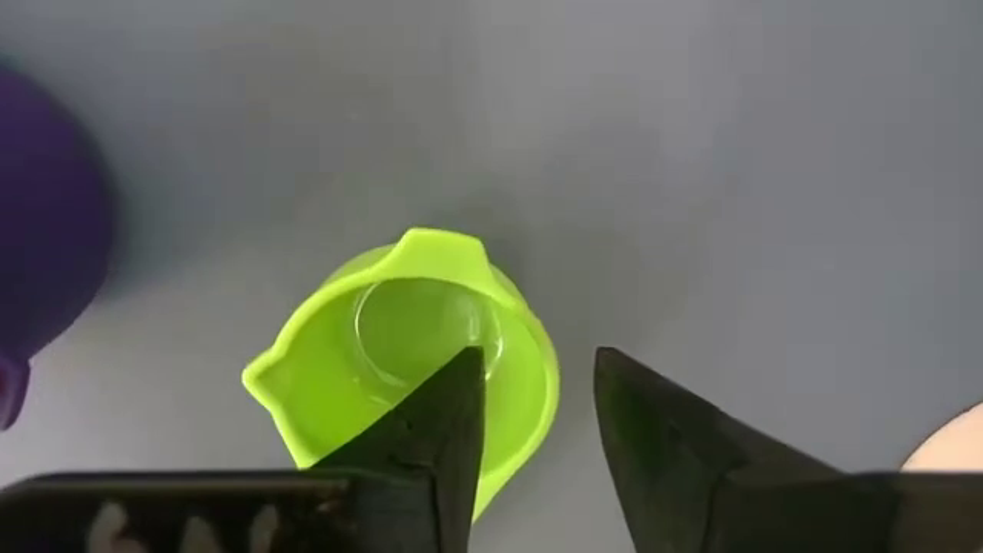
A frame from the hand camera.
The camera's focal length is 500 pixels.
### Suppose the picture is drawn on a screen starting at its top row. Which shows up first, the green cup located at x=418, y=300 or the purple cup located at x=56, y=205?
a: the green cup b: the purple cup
b

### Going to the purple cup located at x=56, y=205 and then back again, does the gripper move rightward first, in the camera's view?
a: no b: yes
a

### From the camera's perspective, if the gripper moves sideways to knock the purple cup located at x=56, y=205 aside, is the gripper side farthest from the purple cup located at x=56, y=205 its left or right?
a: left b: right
b

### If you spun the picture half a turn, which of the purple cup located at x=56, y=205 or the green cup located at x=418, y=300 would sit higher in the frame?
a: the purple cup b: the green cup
b

